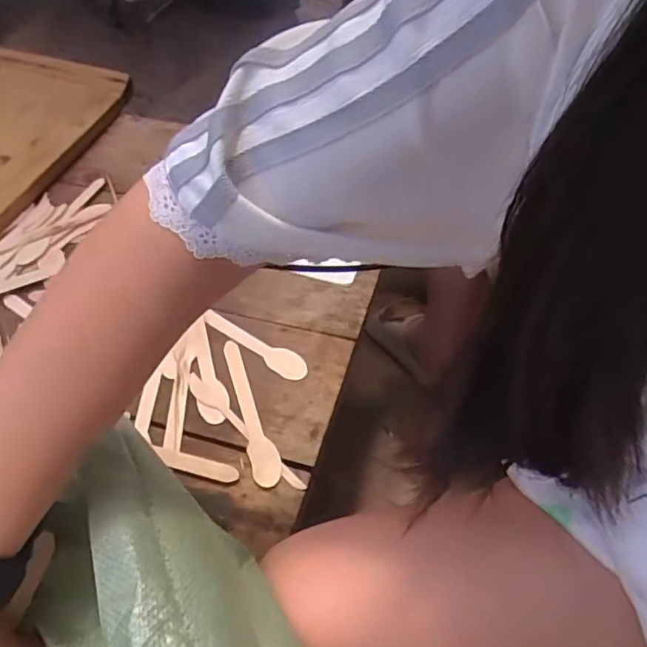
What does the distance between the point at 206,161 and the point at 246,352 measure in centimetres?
34.7

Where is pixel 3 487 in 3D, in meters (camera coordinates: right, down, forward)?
(-0.144, 0.074, 0.255)

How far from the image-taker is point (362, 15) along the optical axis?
8.53 inches

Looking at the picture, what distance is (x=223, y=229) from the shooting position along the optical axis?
0.25 m

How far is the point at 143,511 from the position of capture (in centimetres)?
31.4

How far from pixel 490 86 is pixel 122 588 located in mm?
279

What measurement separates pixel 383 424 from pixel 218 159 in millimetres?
773

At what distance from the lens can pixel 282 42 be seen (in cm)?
23.9

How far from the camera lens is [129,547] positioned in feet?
0.95

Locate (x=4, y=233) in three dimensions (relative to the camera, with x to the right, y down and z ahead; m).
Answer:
(-0.373, -0.105, 0.663)

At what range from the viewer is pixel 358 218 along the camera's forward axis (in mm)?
258

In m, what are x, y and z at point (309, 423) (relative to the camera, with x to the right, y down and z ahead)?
(-0.013, 0.091, 0.516)

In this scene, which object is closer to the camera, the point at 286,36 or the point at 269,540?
the point at 286,36

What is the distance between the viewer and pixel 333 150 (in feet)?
0.74

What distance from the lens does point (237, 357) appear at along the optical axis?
0.56 meters

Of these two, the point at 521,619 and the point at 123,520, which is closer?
the point at 123,520

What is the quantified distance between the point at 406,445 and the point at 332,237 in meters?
0.72

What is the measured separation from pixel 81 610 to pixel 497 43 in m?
0.36

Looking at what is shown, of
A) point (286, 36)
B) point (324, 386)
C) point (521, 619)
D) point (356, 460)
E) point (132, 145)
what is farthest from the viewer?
point (356, 460)

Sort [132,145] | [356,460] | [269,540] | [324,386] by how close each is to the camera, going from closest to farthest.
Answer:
[269,540] < [324,386] < [132,145] < [356,460]

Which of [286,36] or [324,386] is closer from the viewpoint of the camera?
[286,36]

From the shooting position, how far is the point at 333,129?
8.75 inches

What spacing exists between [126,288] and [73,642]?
8.70 inches
